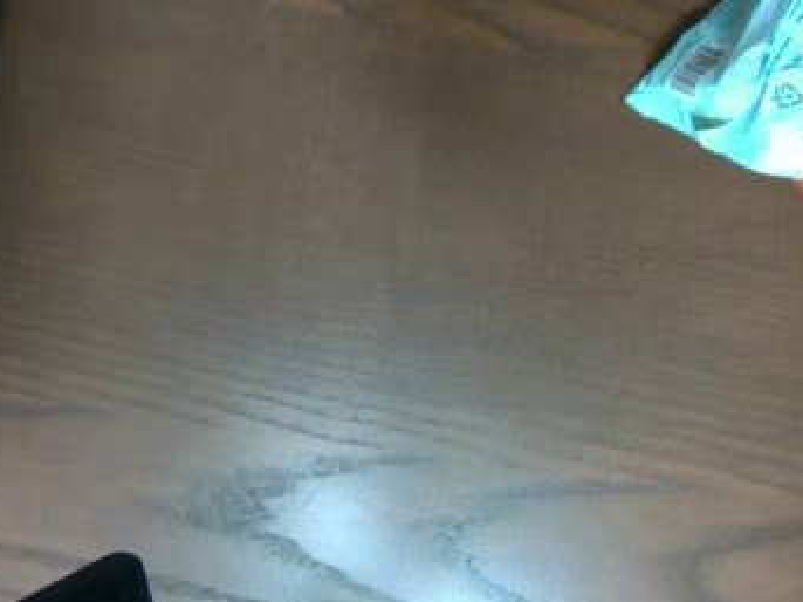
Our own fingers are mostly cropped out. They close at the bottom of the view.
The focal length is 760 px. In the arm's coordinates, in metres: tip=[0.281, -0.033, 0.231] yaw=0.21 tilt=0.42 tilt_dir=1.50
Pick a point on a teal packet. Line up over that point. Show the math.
Teal packet: pixel (729, 90)
Where the gripper would land: (446, 377)
Error right in the picture ≈ 0.108 m
Error up in the picture ≈ 0.116 m
Picture right, in the arm's axes = (cos(yaw), sin(yaw)) = (cos(0.21), sin(0.21)) = (0.978, 0.208)
Picture up, in the arm's axes = (-sin(yaw), cos(yaw)) = (-0.208, 0.978)
Move = error right · picture right + error up · picture up = 0.108 · (0.978, 0.208) + 0.116 · (-0.208, 0.978) = (0.081, 0.136) m
Target = tip + move = (0.281, -0.033) + (0.081, 0.136) = (0.362, 0.103) m
Length of the move = √(0.081² + 0.136²) = 0.158 m
Lined up already (within 0.02 m)? 0.158 ≥ 0.02, so no
